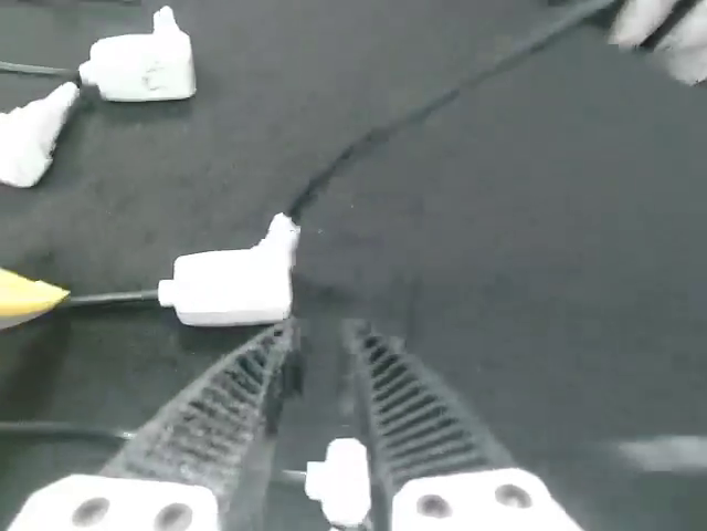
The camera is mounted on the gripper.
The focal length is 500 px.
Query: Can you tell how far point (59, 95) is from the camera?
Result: About 277 mm
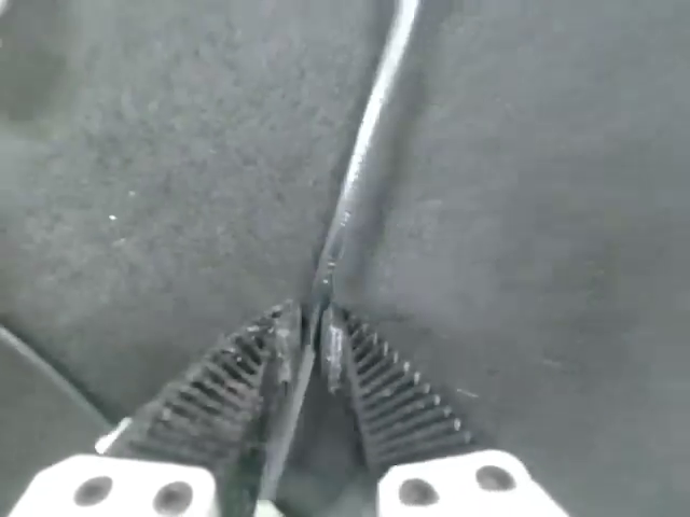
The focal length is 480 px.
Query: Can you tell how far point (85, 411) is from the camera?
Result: About 141 mm
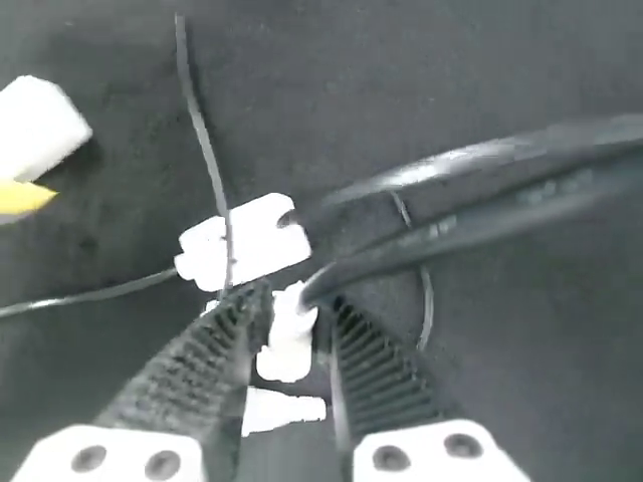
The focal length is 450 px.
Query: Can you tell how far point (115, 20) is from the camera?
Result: About 212 mm
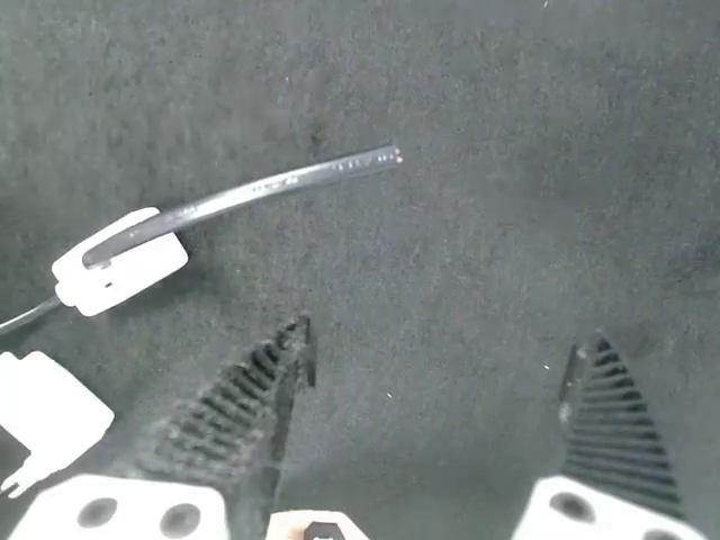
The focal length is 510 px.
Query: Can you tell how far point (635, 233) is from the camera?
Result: About 241 mm
